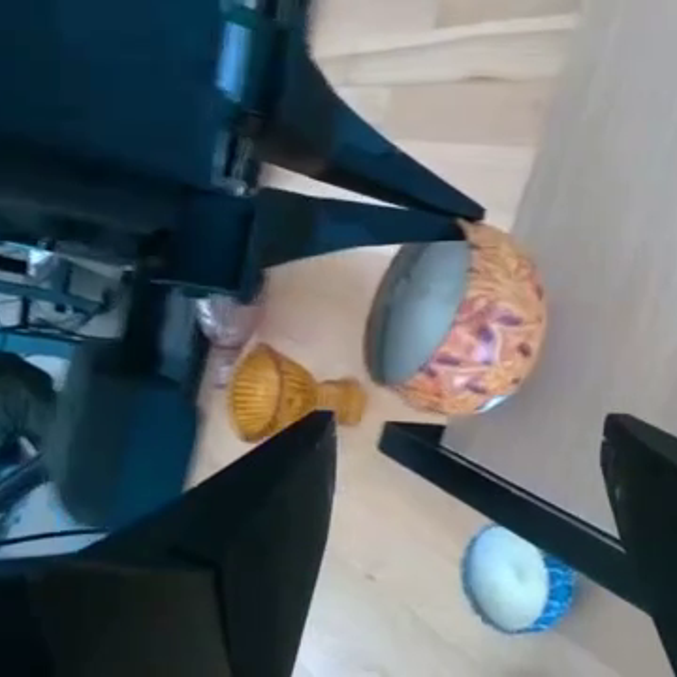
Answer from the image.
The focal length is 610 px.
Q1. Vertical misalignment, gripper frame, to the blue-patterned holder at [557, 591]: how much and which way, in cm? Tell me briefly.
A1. 18.7 cm down in the wrist view.

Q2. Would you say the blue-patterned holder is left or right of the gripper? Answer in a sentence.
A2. Pretty sure it's right.

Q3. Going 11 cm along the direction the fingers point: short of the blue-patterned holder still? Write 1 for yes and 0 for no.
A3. 1

